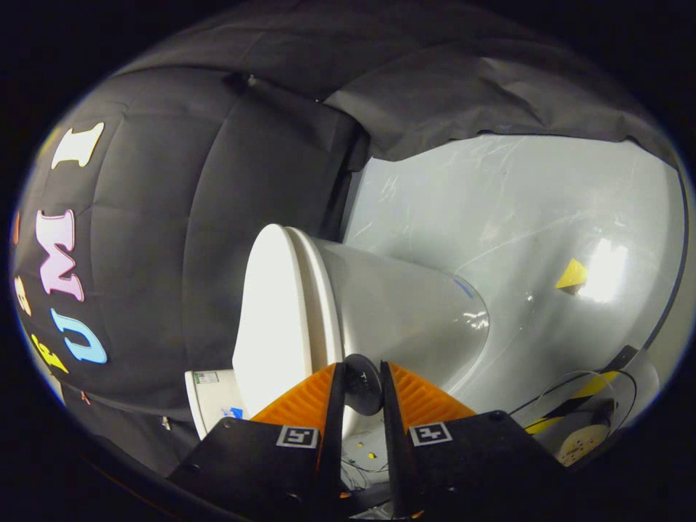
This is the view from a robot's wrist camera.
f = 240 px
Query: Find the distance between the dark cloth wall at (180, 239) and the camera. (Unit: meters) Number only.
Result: 0.525
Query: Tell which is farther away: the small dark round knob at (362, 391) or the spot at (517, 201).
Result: spot at (517, 201)
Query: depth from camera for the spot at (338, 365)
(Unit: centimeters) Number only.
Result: 13.3
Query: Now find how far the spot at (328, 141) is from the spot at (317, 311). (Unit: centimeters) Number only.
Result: 66.8
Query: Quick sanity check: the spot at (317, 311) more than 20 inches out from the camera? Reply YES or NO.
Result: NO
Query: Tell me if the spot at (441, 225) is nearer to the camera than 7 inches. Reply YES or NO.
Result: NO
